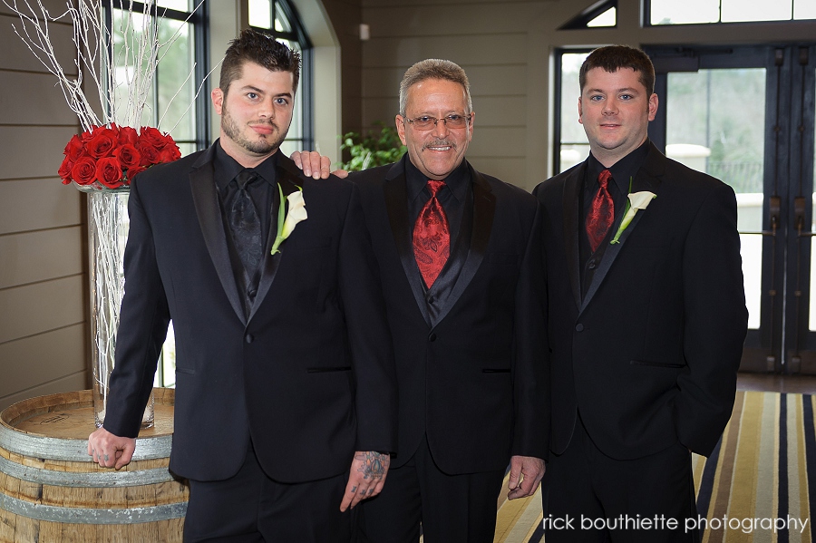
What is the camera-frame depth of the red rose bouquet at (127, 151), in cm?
218.9
